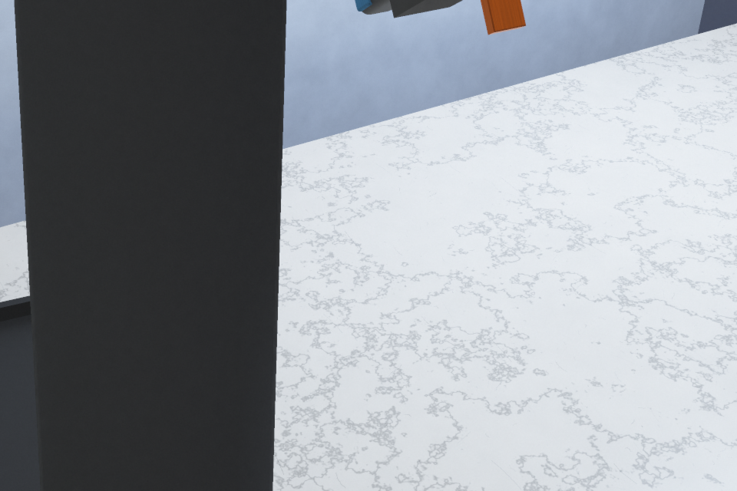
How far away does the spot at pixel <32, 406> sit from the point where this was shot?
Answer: 57.2cm
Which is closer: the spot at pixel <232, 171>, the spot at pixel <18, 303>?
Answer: The spot at pixel <232, 171>
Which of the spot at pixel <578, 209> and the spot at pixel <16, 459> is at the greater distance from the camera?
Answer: The spot at pixel <578, 209>
